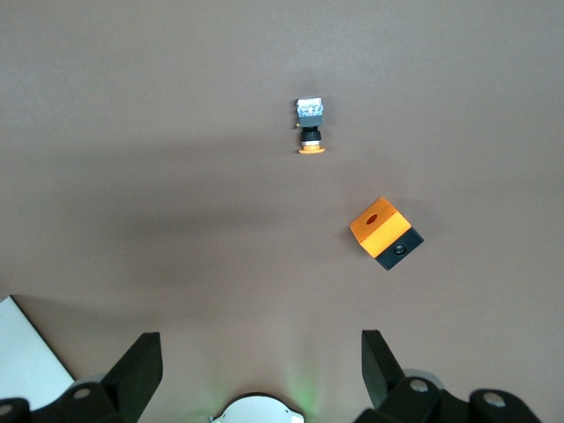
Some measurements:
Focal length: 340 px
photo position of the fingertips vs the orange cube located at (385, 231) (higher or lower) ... lower
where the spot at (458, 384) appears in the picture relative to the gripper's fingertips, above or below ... below
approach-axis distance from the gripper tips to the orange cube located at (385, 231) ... 0.319 meters
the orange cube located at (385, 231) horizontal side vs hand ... right
